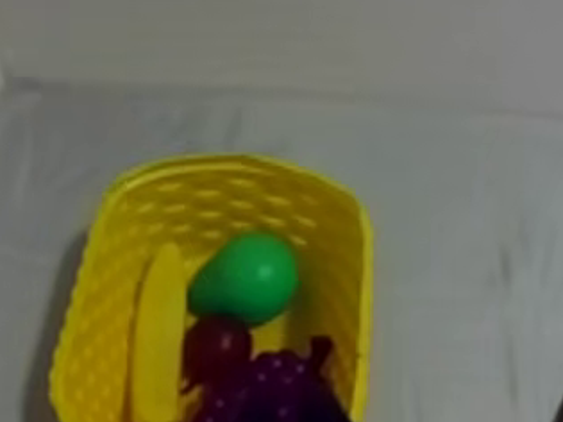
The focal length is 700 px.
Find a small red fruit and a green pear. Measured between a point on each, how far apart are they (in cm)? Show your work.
Small red fruit: at (217, 346), depth ≈ 48.3 cm
Green pear: at (247, 276), depth ≈ 49.5 cm
Offset across the image ≈ 5.3 cm
Depth offset = 49.5 − 48.3 = 1.2 cm
Total distance = √(offset across the image² + depth offset²) = √(5.3² + 1.2²) = 5.4 cm
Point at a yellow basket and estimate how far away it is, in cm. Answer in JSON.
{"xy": [84, 346], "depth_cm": 43.2}
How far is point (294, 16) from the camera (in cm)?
64.3
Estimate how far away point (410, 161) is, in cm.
64.0
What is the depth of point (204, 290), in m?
0.510
